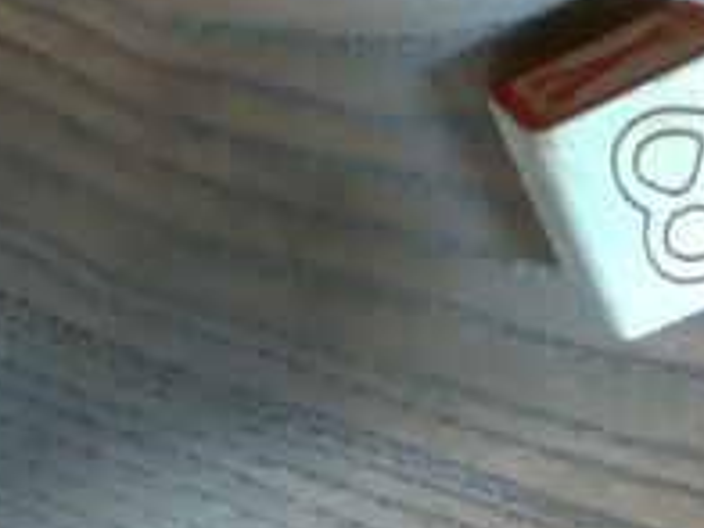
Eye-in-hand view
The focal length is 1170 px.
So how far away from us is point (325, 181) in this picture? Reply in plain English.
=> Looking through the camera, point (325, 181) is about 17.3 centimeters away.
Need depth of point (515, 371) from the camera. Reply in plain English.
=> Looking through the camera, point (515, 371) is about 18.6 centimeters away.
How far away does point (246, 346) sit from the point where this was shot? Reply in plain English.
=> The estimated depth of point (246, 346) from the camera is 18.1 centimeters.
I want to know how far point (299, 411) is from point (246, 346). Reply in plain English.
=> Between point (299, 411) and point (246, 346), the distance is 1.4 centimeters.
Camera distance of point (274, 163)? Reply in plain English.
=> The z-distance from the camera to point (274, 163) is 17.2 centimeters.
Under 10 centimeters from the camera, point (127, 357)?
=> Nope
